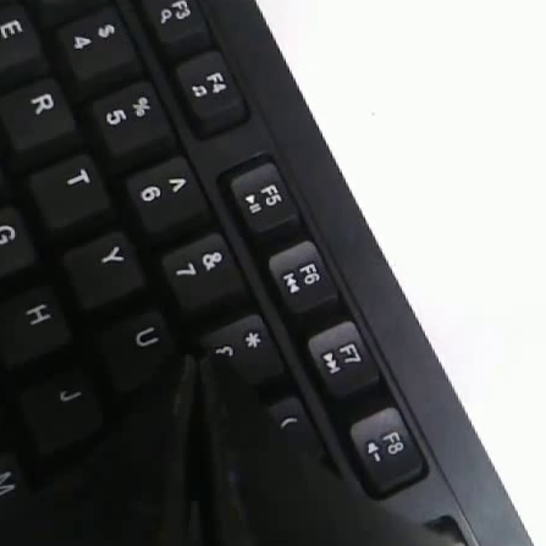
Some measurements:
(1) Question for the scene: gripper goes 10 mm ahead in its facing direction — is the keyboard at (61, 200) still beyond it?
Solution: Yes.
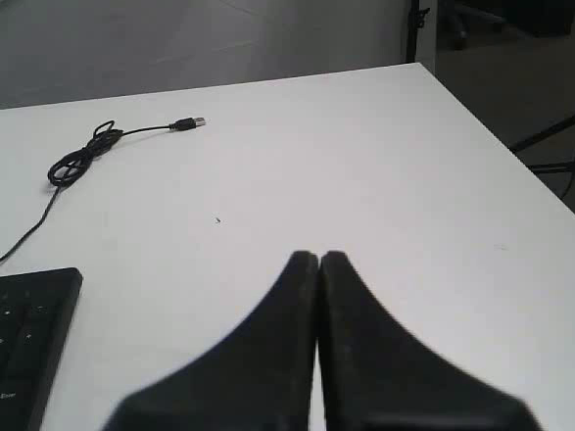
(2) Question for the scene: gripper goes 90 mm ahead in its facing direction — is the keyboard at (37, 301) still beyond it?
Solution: Yes.
